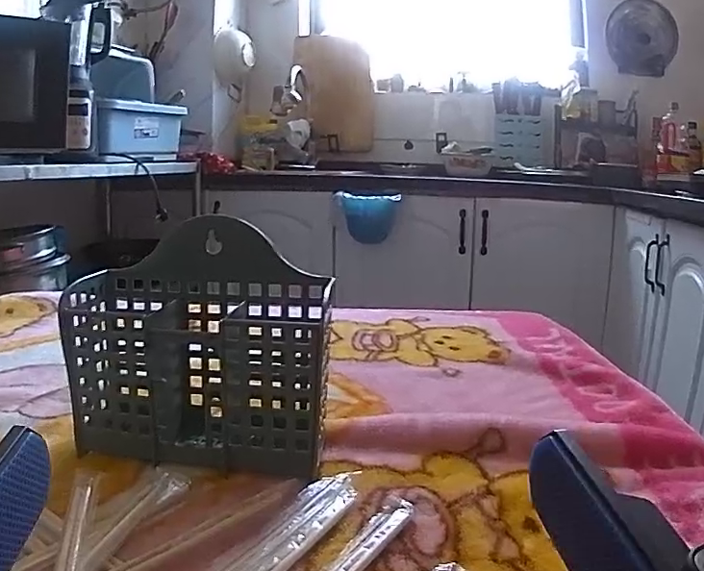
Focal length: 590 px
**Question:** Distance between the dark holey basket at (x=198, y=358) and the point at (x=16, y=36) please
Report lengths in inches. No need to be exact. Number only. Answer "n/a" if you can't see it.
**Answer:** 35

